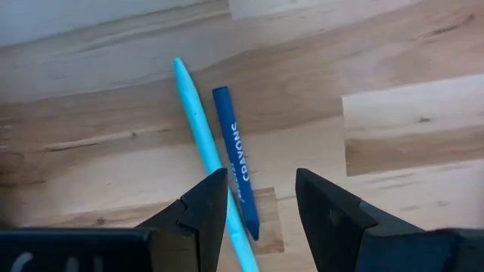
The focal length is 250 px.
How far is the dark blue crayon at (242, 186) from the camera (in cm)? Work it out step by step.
True size ≈ 9.0 cm
Edges: (219, 88), (255, 240)
Apparent size = sqrt((255 - 219)^2 + (240 - 88)^2) = 156 px
Distance = focal length * true size / apparent size = 250 * 9.0 / 156 = 14.4 cm
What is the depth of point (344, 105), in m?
0.13
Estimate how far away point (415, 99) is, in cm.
12.3
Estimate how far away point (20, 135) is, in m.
0.14
